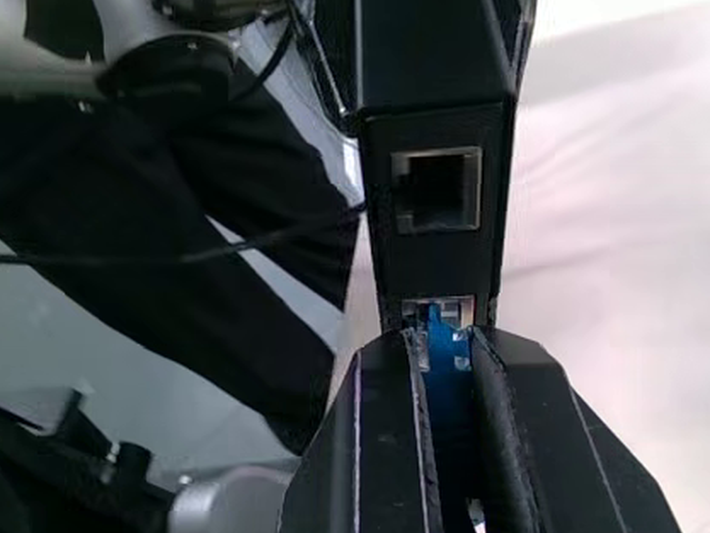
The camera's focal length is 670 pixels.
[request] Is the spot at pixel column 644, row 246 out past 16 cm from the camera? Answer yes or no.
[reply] yes
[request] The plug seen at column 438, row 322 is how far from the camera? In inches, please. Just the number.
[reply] 3.6
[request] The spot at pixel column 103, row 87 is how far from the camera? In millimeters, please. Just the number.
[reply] 308
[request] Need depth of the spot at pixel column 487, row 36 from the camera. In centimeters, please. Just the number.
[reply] 8.2
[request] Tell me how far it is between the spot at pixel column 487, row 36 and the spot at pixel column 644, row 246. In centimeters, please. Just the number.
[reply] 21.9
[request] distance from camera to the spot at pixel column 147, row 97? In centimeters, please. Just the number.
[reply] 31.7
